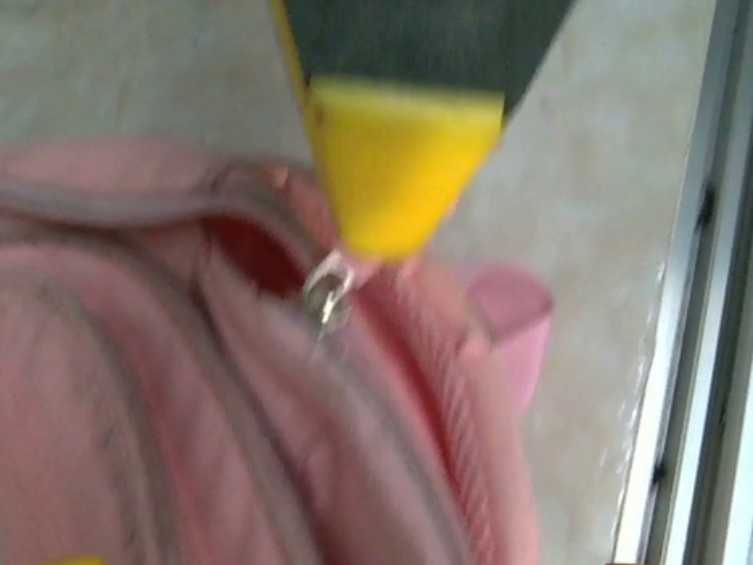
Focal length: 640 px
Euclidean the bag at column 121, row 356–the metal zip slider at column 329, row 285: 7.5 cm
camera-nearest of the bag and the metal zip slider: the metal zip slider
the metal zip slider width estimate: 1.4 cm
